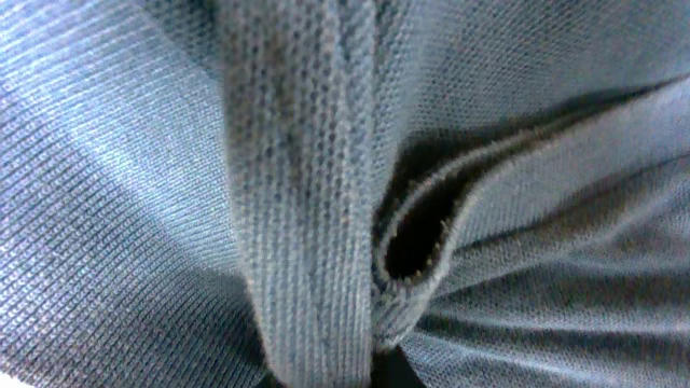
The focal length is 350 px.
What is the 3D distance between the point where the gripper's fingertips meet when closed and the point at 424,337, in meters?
0.024

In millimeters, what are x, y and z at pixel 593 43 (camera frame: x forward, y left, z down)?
(84, -60, -37)

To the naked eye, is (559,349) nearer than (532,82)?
No

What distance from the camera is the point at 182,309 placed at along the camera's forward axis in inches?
3.21

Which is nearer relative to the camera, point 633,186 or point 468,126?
point 468,126

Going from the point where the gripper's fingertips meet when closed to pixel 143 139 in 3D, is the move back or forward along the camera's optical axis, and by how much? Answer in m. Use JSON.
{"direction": "back", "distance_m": 0.030}

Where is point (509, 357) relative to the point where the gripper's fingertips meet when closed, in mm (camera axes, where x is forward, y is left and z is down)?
(11, -51, 16)

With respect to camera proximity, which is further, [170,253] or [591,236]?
[591,236]

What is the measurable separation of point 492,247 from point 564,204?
2.6cm

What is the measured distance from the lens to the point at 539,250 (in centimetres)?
9.9

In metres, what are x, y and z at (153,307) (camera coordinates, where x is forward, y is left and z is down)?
(0.079, 0.044, 0.026)

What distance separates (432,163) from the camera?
8.4cm

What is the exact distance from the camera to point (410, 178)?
83mm

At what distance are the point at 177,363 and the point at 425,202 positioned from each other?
0.069 m

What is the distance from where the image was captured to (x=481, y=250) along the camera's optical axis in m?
0.095

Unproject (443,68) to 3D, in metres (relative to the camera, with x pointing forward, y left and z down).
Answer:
(0.075, -0.021, -0.027)

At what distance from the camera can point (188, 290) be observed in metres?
0.082

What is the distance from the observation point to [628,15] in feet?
0.271

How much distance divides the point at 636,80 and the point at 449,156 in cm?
5.8

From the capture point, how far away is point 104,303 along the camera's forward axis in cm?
7.5

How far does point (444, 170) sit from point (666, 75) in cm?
7.1

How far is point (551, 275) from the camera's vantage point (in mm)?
107

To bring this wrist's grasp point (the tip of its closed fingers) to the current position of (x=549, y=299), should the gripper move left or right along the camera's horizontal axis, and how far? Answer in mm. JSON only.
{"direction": "right", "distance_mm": 63}

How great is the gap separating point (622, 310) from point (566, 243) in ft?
0.125

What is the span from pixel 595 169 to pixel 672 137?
0.095 ft
